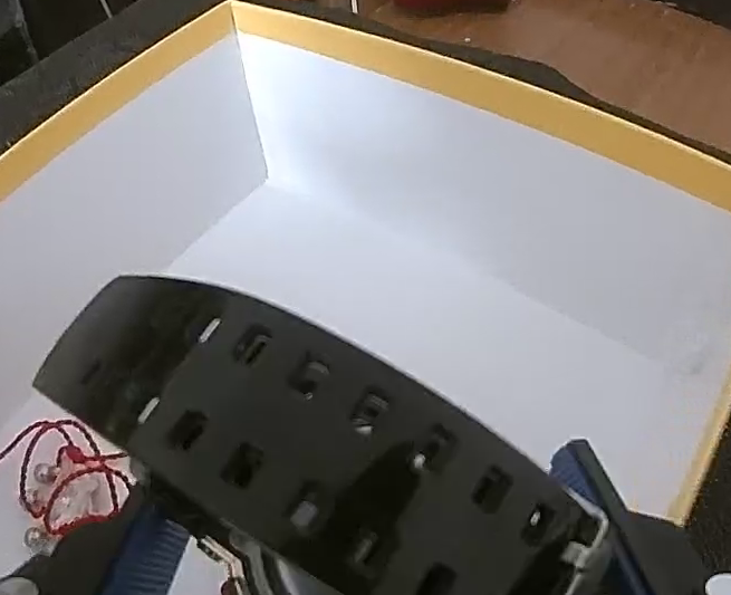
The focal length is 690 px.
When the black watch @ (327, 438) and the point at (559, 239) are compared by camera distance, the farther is the point at (559, 239).
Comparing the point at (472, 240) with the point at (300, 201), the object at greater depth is the point at (300, 201).
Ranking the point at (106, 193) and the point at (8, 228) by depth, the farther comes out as the point at (106, 193).
